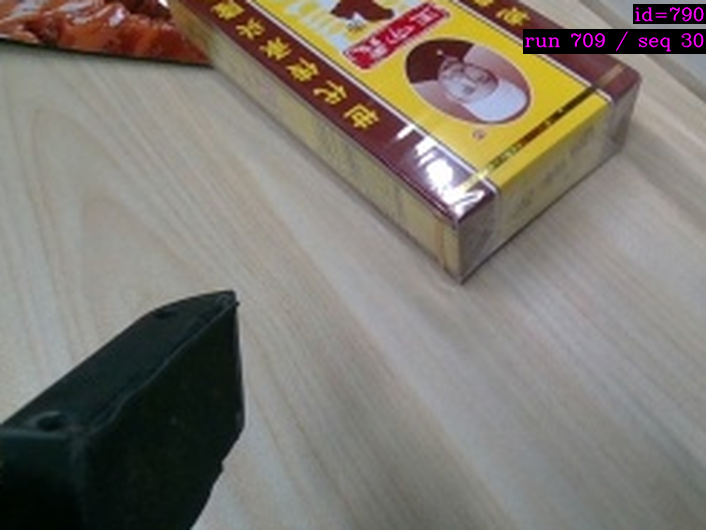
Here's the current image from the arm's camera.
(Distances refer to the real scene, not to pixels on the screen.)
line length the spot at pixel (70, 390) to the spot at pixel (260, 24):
12 cm
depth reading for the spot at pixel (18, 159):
19 cm
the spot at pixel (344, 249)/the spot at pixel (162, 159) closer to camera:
the spot at pixel (344, 249)
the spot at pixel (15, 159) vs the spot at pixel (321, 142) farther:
the spot at pixel (15, 159)
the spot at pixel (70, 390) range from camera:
7 cm
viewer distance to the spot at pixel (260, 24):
16 cm
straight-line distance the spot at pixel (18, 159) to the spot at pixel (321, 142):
9 cm
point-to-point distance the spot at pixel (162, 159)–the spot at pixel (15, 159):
4 cm
